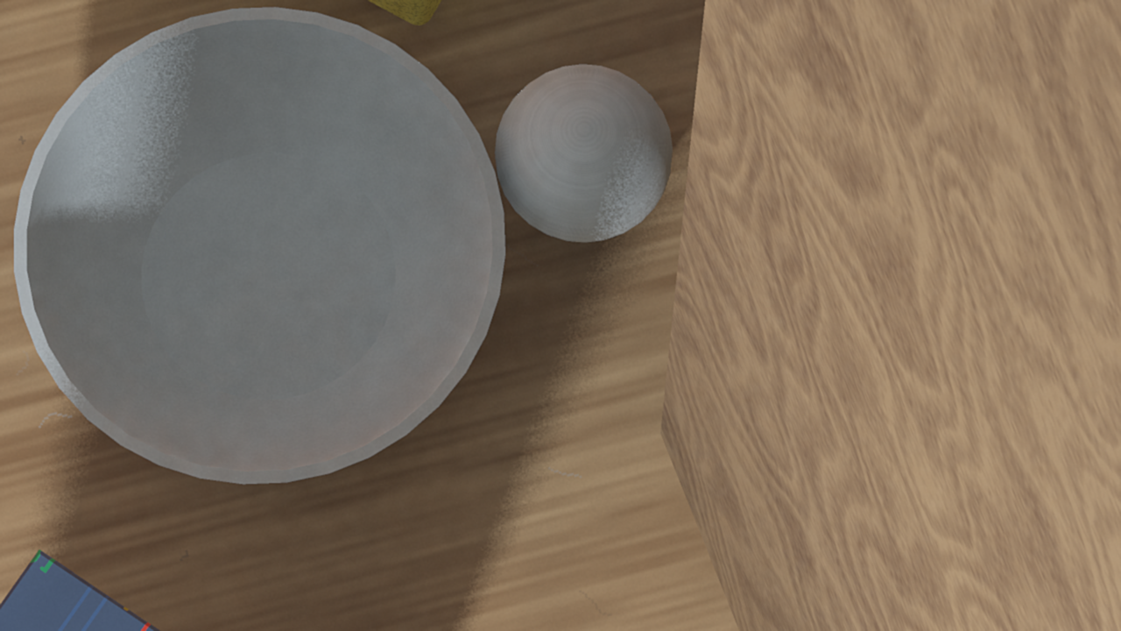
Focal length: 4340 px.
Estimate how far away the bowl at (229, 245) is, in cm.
102.7
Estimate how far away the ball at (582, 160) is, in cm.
103.0
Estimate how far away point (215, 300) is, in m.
1.054
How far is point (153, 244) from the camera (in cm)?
105.7
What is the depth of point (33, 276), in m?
1.027
